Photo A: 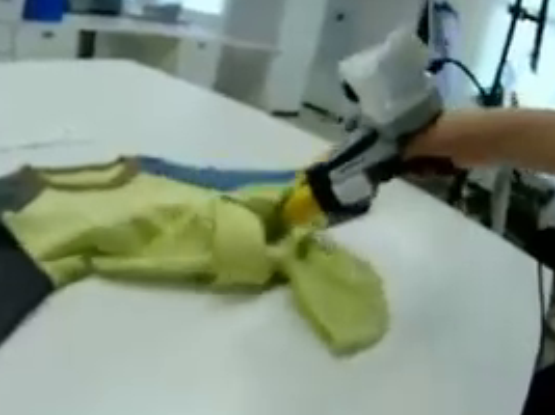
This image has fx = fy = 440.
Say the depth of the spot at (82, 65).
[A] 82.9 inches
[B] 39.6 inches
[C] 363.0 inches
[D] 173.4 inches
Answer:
B
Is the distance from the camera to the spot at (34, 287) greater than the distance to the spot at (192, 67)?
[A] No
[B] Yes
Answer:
A
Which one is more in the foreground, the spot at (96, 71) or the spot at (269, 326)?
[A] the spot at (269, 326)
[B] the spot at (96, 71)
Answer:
A
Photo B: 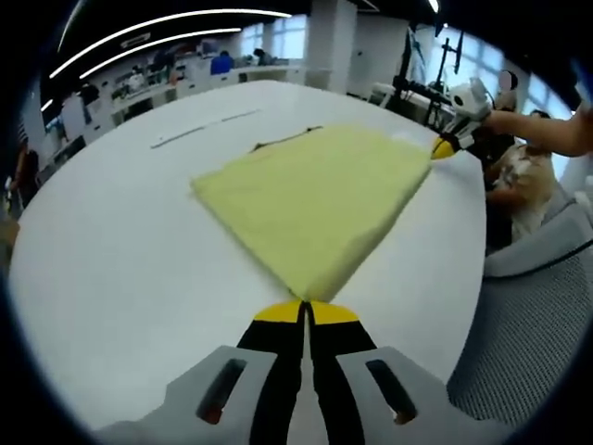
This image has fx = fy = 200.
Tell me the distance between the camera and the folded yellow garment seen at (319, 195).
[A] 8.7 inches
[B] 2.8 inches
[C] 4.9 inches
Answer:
A
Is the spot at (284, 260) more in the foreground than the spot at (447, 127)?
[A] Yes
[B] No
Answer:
A
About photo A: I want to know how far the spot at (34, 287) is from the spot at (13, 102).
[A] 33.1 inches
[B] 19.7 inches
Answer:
B
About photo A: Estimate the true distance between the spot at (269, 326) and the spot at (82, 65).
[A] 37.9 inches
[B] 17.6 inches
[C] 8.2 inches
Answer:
A
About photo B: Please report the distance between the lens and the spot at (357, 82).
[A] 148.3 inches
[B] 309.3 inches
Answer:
A
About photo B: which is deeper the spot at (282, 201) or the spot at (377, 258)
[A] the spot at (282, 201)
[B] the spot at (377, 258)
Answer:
A
